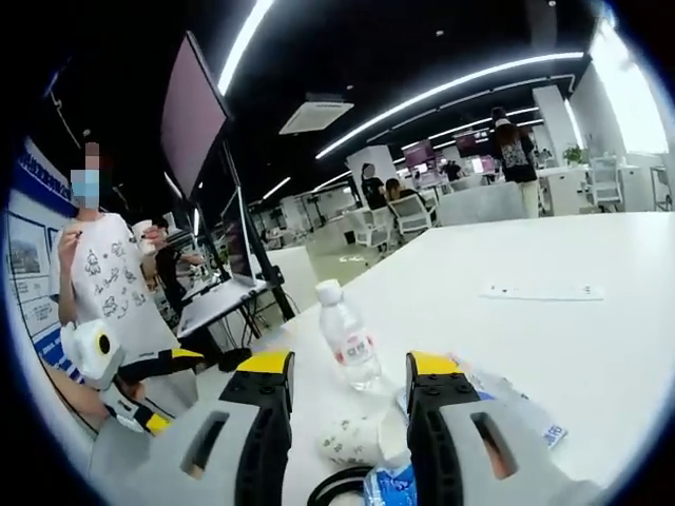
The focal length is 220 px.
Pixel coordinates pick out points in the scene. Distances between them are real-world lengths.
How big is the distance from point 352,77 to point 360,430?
3392mm

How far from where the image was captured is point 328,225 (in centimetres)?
515.9

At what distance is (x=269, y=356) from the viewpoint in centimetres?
9.5

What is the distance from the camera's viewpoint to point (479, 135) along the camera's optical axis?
8.057 feet

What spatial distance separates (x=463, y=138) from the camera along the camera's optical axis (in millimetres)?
2660

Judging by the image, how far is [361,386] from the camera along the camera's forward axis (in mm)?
292

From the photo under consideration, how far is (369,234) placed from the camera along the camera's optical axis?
10.063ft

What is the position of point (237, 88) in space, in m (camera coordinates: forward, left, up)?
(1.718, 1.238, 1.892)

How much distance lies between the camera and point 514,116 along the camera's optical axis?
11.170ft

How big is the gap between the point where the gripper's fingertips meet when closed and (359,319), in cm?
14.9

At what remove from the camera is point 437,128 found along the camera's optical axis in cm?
467.1

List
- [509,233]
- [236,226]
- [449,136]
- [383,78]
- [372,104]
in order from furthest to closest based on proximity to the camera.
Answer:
[449,136], [372,104], [383,78], [509,233], [236,226]

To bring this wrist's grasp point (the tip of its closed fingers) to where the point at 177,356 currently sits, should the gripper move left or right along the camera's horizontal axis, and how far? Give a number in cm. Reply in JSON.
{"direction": "left", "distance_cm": 23.1}

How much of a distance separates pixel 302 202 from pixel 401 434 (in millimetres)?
5401

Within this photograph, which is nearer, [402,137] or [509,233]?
[509,233]

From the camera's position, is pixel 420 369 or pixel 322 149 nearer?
pixel 420 369

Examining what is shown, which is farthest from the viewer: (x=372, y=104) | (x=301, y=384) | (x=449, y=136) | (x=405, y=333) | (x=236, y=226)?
(x=449, y=136)

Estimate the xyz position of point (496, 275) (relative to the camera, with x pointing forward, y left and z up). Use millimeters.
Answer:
(451, -358, -46)

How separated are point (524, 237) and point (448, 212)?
0.53m

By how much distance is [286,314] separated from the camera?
0.71m

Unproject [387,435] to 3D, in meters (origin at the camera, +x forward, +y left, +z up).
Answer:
(0.202, -0.048, -0.218)

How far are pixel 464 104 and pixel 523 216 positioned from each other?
4931mm

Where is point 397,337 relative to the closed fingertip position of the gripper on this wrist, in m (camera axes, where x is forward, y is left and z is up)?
(0.268, -0.081, -0.099)

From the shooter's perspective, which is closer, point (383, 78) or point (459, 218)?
point (459, 218)

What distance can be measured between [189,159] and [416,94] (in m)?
4.10

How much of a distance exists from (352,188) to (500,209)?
4724mm

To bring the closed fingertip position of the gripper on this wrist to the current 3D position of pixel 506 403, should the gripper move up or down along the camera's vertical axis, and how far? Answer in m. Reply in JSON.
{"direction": "down", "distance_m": 0.112}
